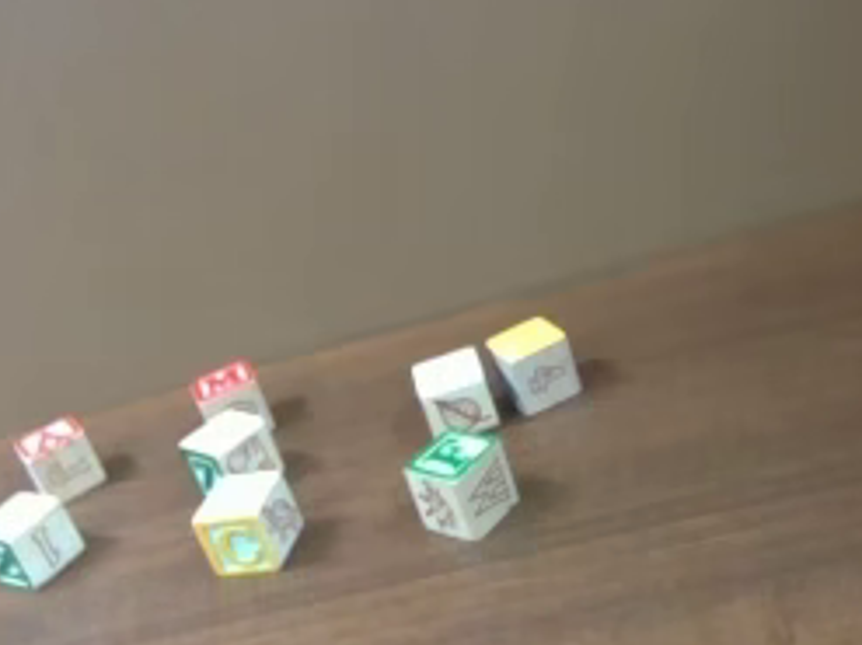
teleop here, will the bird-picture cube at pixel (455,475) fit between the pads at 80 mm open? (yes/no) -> yes
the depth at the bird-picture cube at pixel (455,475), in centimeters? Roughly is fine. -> 44 cm
